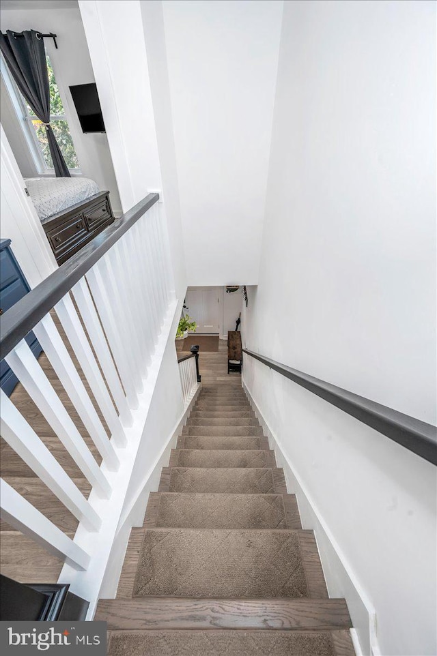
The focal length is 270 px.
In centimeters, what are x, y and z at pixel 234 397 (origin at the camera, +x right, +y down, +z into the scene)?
(29, 127, 496)

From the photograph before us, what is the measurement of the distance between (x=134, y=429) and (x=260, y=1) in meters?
3.02

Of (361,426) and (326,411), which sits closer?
(361,426)

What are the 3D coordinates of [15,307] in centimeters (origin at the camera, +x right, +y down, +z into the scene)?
(-46, -5, 62)

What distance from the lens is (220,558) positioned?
1.19 m

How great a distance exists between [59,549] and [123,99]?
2.33 meters

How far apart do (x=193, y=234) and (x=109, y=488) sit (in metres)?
2.67

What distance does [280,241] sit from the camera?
2182 mm

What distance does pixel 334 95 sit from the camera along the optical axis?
1126 mm

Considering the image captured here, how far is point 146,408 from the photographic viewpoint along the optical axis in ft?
4.92

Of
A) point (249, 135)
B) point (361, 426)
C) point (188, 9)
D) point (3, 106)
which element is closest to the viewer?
point (361, 426)

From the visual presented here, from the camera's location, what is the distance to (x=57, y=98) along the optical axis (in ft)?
14.3

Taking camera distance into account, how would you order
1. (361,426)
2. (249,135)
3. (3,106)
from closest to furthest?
1. (361,426)
2. (249,135)
3. (3,106)

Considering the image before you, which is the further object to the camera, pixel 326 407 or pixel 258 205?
pixel 258 205

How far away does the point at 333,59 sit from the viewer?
44.3 inches

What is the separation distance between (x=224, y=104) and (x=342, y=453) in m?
2.78

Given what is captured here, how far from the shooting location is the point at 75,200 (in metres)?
3.41

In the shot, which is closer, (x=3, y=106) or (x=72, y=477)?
(x=72, y=477)

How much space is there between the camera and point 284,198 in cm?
205

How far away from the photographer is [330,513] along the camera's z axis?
3.72ft

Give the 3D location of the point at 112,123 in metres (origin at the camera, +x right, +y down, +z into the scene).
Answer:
(-0.73, -1.40, 1.87)

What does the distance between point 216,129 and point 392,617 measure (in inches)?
124

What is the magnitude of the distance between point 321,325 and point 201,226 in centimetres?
223
